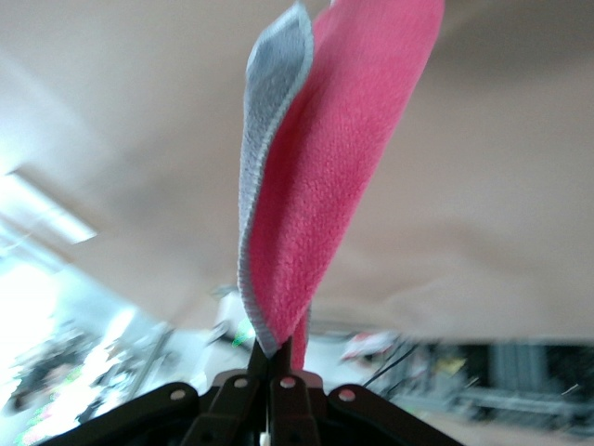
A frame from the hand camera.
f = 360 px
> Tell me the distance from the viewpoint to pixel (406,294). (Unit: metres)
0.741 m or so.
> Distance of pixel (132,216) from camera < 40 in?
Yes.
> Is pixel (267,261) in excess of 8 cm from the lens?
Yes.
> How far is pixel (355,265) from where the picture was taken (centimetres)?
Around 71.5 cm.
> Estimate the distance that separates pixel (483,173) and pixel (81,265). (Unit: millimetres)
My estimate is 1242 mm.
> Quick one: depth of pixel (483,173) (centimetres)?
I'd say 46.5 cm.
